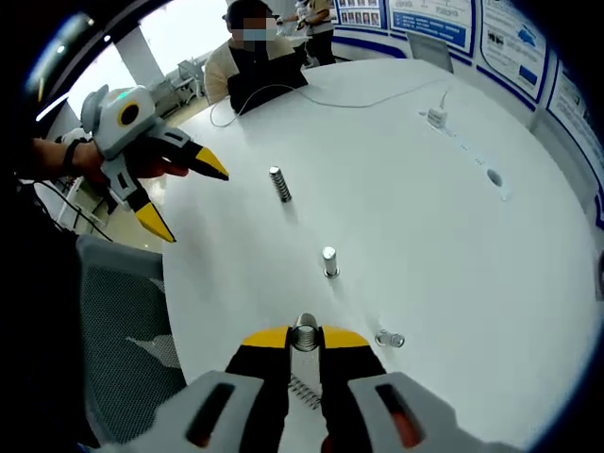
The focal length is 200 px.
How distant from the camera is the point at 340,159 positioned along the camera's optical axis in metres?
0.29

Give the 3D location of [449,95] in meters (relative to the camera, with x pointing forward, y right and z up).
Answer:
(0.378, 0.446, 0.429)

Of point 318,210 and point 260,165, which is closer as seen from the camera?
point 318,210

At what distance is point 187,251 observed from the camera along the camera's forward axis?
0.27 metres

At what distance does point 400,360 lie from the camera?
160 mm

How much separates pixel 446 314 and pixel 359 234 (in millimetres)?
146

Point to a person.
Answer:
(255,57)

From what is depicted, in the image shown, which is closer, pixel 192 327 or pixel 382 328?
pixel 382 328

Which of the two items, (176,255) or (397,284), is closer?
(397,284)

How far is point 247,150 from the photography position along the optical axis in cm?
34.9

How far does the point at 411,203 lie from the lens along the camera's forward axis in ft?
0.79

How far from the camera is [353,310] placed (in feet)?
0.64

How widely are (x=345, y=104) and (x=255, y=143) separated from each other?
0.23 m

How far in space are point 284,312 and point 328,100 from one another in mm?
457

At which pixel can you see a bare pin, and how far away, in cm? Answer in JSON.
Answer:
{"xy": [329, 260], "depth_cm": 17.1}

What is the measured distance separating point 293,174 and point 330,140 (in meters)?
0.10

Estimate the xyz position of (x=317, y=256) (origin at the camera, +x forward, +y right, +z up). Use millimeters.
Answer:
(230, 13, -26)

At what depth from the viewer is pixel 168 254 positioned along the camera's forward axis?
271mm

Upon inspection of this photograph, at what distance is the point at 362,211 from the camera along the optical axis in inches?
9.69
